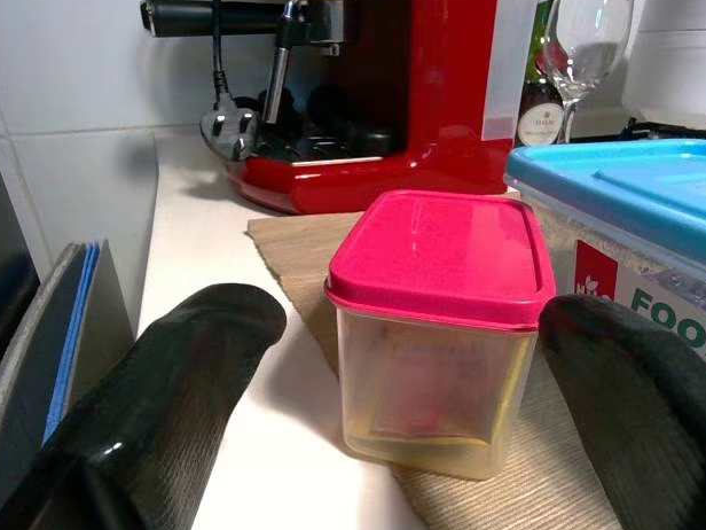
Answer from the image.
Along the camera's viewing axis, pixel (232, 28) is 38 centimetres out.
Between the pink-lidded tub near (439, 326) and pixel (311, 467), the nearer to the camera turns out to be the pink-lidded tub near (439, 326).
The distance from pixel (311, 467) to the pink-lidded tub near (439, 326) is 7 centimetres.
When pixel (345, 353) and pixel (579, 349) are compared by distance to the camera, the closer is pixel (579, 349).
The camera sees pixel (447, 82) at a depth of 36 centimetres.
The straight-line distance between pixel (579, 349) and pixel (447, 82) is 32 centimetres.
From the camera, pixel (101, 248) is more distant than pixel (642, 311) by 38 centimetres.
